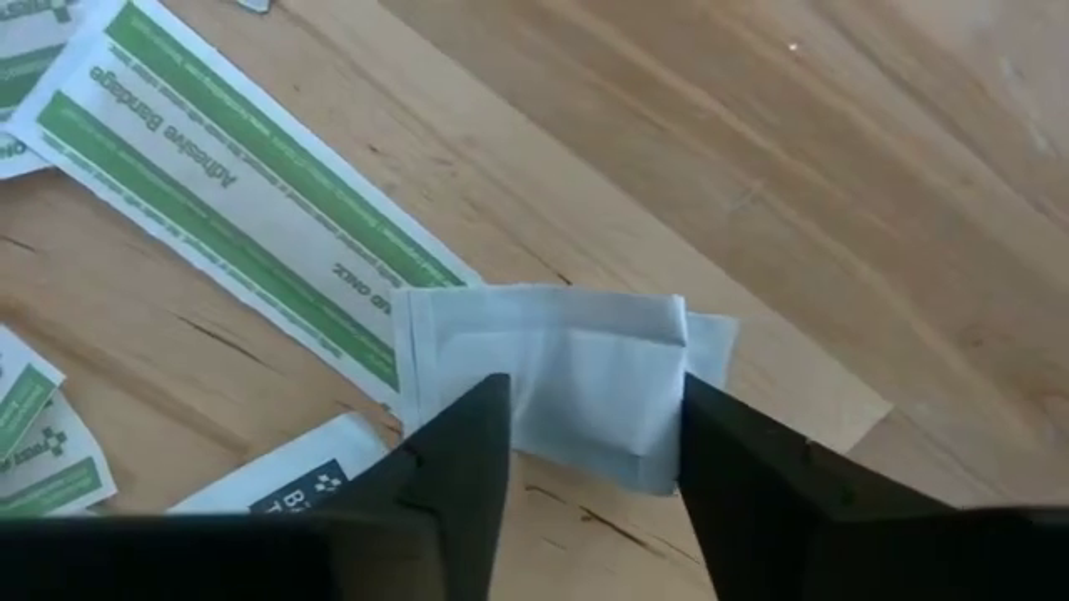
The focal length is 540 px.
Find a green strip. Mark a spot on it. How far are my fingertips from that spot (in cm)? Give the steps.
Where the fingertips would meet: pixel (596, 395), depth: about 10.9 cm
Green strip: pixel (69, 122), depth: about 9.2 cm
Forward = object depth - fingertip depth = 9.2 - 10.9 = -1.7 cm
Right of the fingertips: about -9.2 cm
Down from the fingertips: about -4.9 cm
Distance = sqrt(forward^2 + right^2 + down^2) = sqrt((-1.7)^2 + (-9.2)^2 + (-4.9)^2) = 10.6 cm
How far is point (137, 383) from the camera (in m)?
0.104
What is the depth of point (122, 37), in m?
0.089
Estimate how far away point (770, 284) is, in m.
0.109
